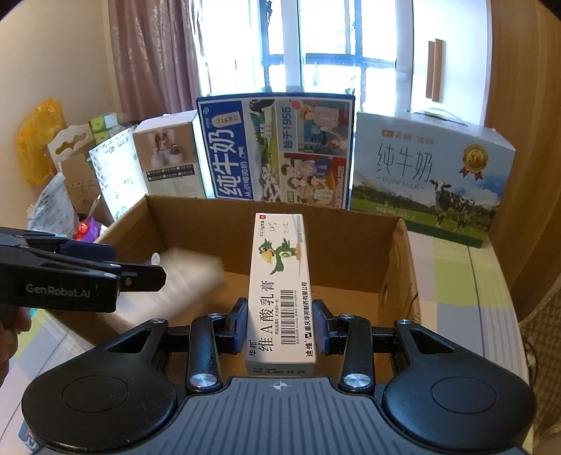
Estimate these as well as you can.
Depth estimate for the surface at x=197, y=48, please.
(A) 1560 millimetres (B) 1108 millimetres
B
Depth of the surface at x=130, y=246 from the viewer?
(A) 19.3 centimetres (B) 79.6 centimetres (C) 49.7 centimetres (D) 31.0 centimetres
D
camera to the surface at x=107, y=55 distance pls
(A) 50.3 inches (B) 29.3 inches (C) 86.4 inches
A
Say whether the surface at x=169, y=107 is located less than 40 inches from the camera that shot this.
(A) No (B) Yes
A
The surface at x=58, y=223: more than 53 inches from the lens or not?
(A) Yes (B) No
B
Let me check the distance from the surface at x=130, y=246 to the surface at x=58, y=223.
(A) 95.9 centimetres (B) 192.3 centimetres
A
